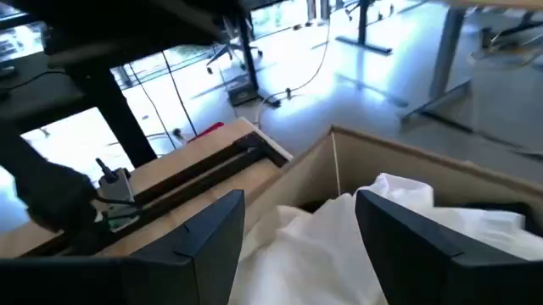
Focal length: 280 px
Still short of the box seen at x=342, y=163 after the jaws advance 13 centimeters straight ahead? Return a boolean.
True
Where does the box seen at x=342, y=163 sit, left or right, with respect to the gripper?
Right.
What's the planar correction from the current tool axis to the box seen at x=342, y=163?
Right 6.9 centimeters, down 6.7 centimeters.
